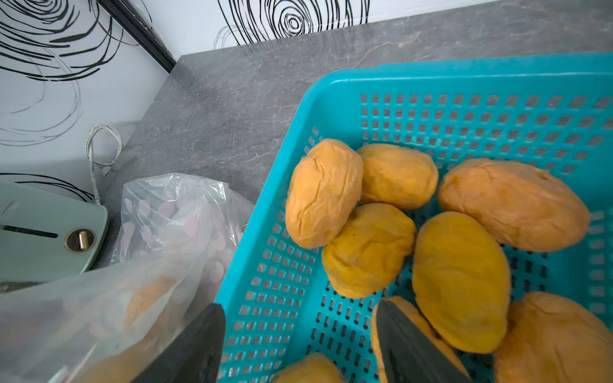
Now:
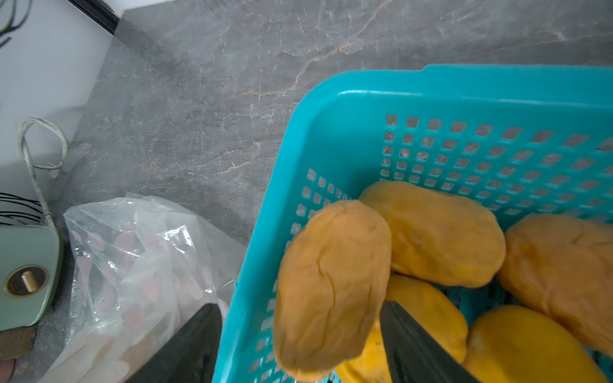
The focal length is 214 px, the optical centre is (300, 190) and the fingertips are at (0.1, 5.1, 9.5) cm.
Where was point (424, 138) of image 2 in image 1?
[384, 110]
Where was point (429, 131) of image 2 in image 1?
[386, 104]
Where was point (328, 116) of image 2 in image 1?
[325, 97]
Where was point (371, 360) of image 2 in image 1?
[350, 248]
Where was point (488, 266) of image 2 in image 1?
[423, 181]
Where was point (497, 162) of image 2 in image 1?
[433, 124]
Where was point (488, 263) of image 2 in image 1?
[423, 179]
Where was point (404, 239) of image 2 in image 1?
[373, 173]
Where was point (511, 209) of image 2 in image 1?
[450, 164]
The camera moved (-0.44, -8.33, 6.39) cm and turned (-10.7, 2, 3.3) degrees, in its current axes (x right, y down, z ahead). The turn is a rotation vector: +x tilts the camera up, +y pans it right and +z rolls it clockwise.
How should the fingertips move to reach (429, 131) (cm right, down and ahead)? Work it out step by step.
Match in image 1: (386, 104)
Lens distortion: small
Corrected for the turn = (386, 104) rotated by (10.7, -2, -3.3) degrees = (379, 50)
Shift in y = 50 - 131 = -81 px
Pixels from centre = 50 - 190 = -140 px
Depth = (focal length * move down - pixels from centre * move ahead) / shift = (214 * (-8.33) - (-140) * 6.39) / (-81) = (-1782.62 - (-894.6)) / (-81) = -888.02 / (-81) = 11.0 cm
Right of the camera: about 6.7 cm
Down from the camera: about -2.8 cm
Offset = (right, down, depth) - fingertips = (6.7, -2.8, 11.0) - (0.1, 5.1, 9.5) = (6.6, -7.9, 1.5) cm
Between the fingers? no
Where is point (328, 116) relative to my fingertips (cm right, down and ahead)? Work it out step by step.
Match in image 1: (325, 97)
Lens distortion: small
Corrected for the turn = (325, 97) rotated by (10.7, -2, -3.3) degrees = (313, 44)
Shift in y = 44 - 116 = -72 px
Pixels from centre = 44 - 190 = -146 px
Depth = (focal length * move down - pixels from centre * move ahead) / shift = (214 * (-8.33) - (-146) * 6.39) / (-72) = (-1782.62 - (-932.94)) / (-72) = -849.68 / (-72) = 11.8 cm
Right of the camera: about 1.5 cm
Down from the camera: about -3.8 cm
Offset = (right, down, depth) - fingertips = (1.5, -3.8, 11.8) - (0.1, 5.1, 9.5) = (1.4, -8.9, 2.3) cm
Between the fingers? no
